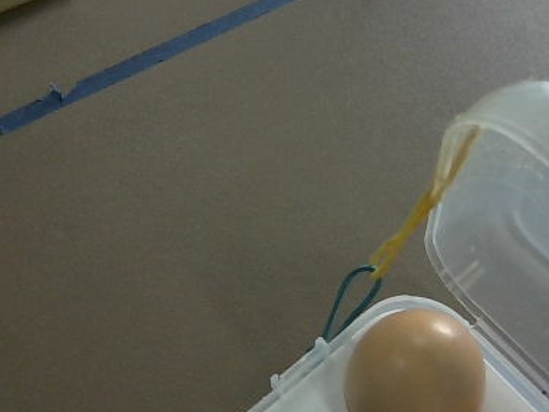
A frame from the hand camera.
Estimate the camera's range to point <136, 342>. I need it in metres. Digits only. 0.261
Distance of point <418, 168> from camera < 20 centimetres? No
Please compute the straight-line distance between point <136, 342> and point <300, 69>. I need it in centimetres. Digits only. 15.1
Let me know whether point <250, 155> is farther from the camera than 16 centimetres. Yes
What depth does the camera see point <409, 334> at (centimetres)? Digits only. 20.3
